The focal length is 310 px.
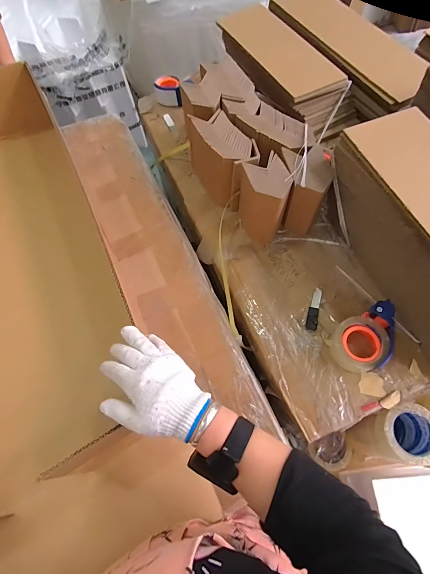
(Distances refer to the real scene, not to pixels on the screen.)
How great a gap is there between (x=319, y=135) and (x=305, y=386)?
680 mm

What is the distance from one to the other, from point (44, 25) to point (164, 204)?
1.415m

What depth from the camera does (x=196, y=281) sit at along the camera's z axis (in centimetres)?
70.7

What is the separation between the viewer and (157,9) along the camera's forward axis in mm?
1389

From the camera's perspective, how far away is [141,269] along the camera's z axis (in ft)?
2.365

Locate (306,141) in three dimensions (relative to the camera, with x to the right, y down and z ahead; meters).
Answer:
(0.199, -0.318, 0.677)

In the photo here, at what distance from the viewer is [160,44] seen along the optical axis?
1555 mm

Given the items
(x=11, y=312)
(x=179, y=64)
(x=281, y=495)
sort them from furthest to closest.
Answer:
(x=179, y=64) > (x=11, y=312) > (x=281, y=495)

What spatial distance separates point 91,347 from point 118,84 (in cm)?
151.5

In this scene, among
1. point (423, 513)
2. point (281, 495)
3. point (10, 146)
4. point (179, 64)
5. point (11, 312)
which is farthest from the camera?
point (179, 64)

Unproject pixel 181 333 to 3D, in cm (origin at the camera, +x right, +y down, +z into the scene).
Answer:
(-6.7, 9.5, 64.4)

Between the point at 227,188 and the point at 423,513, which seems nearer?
the point at 423,513

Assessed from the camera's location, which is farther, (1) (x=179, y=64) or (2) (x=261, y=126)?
(1) (x=179, y=64)

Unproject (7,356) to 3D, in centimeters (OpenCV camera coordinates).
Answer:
(-44.3, 14.8, 68.5)

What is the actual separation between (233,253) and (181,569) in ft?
1.999

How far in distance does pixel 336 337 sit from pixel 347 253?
22.6 centimetres

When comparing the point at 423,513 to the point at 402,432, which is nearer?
the point at 423,513

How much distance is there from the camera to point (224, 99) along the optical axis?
77.7cm

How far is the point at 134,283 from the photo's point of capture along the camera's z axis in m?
0.701

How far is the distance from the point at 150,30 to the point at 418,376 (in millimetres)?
1820

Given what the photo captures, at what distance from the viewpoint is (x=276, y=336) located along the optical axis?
2.241 ft

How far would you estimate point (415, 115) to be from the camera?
0.594 m

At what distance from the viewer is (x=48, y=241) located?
746mm
